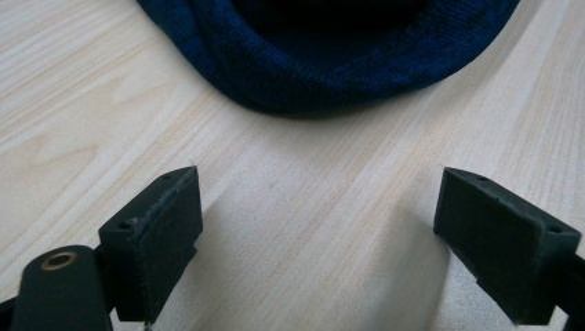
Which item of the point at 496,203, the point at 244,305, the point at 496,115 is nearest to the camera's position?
the point at 496,203

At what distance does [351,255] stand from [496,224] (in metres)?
0.046

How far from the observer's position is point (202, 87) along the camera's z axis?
0.136 meters

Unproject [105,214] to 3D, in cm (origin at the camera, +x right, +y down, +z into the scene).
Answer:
(-6.8, 1.8, 10.8)

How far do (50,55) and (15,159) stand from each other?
5.7 centimetres

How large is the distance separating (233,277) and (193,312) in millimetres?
16

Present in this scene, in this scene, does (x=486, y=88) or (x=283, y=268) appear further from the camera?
(x=486, y=88)

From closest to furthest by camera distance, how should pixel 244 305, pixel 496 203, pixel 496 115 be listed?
pixel 496 203 → pixel 244 305 → pixel 496 115

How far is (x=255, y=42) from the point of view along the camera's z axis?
0.356 feet

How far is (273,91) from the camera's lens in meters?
0.118

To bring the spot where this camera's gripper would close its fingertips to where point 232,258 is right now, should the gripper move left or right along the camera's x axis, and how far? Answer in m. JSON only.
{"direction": "left", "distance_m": 0.030}

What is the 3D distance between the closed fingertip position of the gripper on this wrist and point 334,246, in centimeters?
2.3

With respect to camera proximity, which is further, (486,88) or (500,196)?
(486,88)

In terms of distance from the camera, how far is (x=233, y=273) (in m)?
0.100

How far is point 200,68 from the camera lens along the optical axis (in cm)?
13.5

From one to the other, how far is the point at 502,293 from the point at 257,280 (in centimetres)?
6.8

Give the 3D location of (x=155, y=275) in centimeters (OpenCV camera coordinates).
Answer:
(-3.0, 2.4, 6.5)

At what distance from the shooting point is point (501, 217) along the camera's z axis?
0.069 m

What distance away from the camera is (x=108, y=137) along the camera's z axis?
0.123 metres

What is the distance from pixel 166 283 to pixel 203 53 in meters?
0.103

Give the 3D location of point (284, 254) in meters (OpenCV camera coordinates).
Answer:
(-0.003, 0.031, 0.103)

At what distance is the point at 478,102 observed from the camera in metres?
0.135

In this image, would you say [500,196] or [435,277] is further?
[435,277]

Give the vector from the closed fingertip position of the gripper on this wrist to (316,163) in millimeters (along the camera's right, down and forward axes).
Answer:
(0, -8, 6)

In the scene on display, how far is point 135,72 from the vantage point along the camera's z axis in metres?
0.140

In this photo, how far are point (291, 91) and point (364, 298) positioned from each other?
0.076 m

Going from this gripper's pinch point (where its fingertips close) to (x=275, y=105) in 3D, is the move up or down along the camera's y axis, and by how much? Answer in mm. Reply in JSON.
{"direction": "up", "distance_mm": 32}
